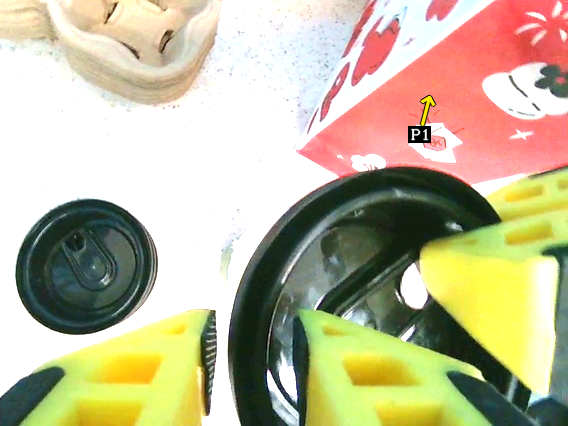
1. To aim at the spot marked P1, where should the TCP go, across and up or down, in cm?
Right: 9.7 cm / up: 1.9 cm.
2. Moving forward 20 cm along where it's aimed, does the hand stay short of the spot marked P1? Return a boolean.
False
